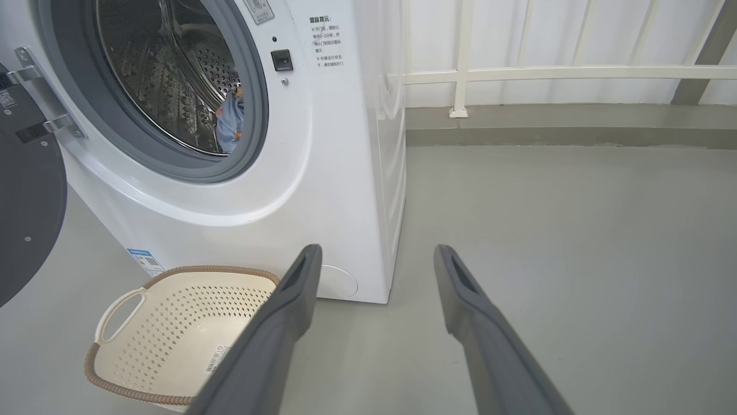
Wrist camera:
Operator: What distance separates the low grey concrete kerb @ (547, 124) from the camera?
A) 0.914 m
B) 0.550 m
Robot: A
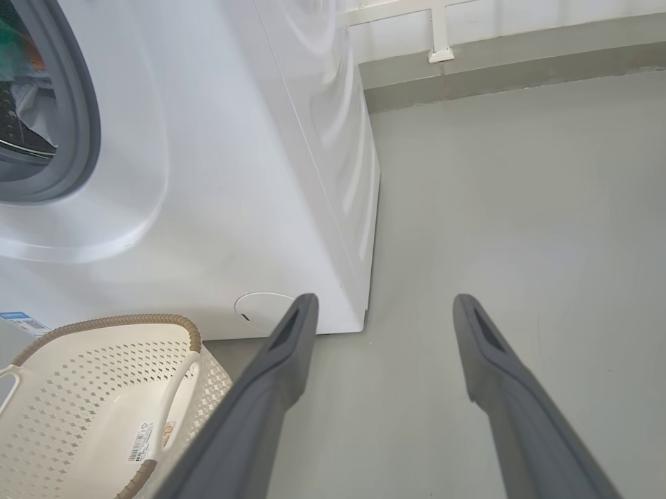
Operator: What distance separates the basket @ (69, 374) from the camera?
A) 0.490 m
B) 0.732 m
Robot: A
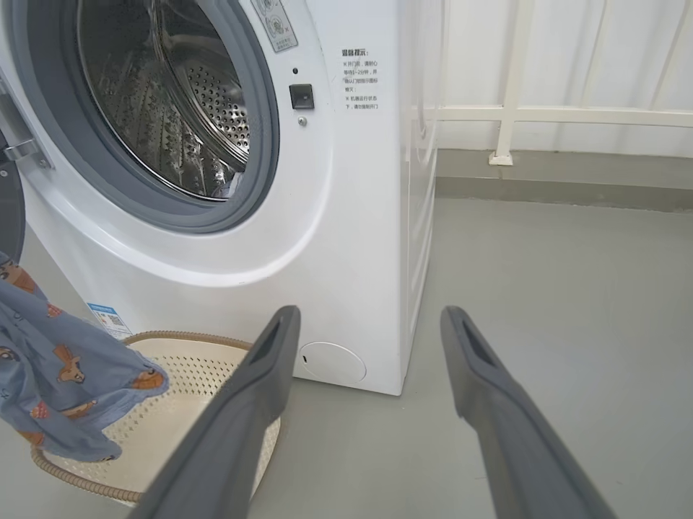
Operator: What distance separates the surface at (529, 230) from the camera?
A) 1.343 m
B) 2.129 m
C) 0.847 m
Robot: C
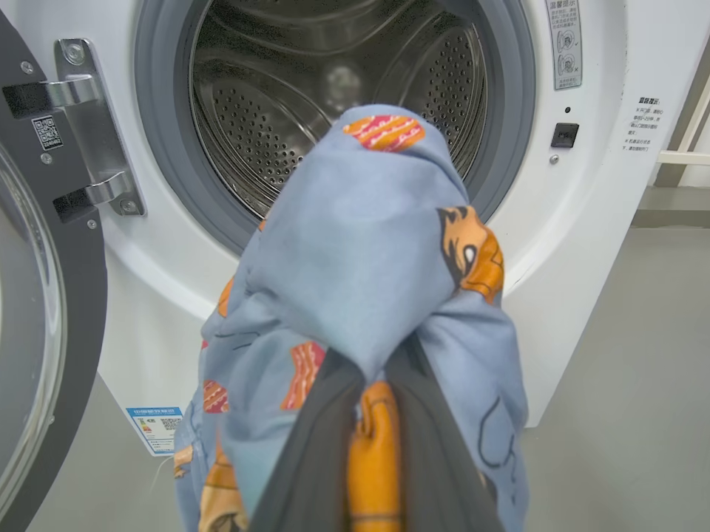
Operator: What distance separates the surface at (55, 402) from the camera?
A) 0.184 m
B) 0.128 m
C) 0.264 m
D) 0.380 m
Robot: A
